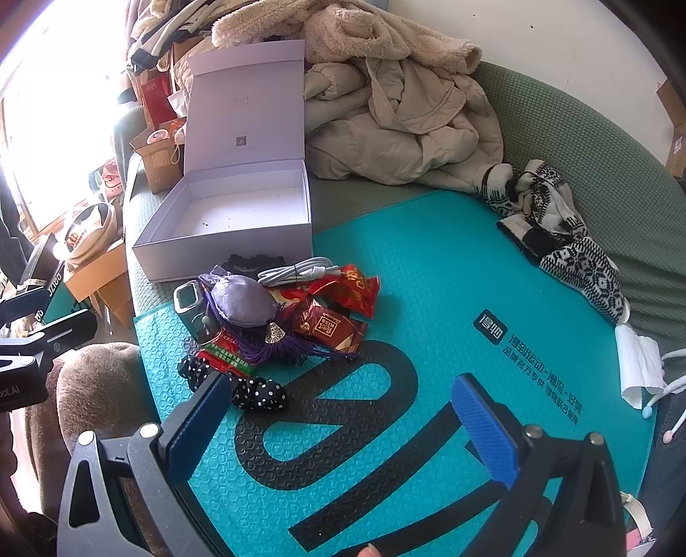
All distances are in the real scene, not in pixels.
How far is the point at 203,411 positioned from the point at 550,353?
34.9cm

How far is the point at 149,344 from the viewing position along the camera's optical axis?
0.715 feet

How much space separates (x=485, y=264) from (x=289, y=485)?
358 millimetres

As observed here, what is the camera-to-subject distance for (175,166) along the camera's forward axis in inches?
16.38

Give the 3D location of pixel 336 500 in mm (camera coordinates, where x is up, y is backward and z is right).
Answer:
(-153, -153, -3)

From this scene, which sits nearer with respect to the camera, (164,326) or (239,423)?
(239,423)

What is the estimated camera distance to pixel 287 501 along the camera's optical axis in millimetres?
149

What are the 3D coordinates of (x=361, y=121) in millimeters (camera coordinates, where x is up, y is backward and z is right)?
(337, -432, 40)

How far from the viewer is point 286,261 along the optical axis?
29.4 centimetres

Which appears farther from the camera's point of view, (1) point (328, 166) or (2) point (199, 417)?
(1) point (328, 166)

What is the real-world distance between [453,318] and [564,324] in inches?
7.66

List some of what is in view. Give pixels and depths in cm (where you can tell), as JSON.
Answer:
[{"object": "polka-dot bow", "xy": [257, 392], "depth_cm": 18.9}, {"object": "teal bubble mailer", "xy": [429, 300], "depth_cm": 28.7}, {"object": "open white box", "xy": [232, 219], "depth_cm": 36.9}, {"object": "beige jacket", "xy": [399, 116], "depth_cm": 41.7}, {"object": "purple pouch", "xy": [242, 300], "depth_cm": 20.7}, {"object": "white cable", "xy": [296, 270]}]

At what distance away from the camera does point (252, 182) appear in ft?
1.38

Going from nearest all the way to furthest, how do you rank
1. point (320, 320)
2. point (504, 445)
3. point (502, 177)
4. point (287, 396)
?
point (504, 445)
point (287, 396)
point (320, 320)
point (502, 177)

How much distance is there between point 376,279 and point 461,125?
42.9cm

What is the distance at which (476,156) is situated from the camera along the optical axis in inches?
17.72

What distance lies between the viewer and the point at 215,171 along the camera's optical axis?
0.39m

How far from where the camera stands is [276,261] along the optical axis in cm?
28.2
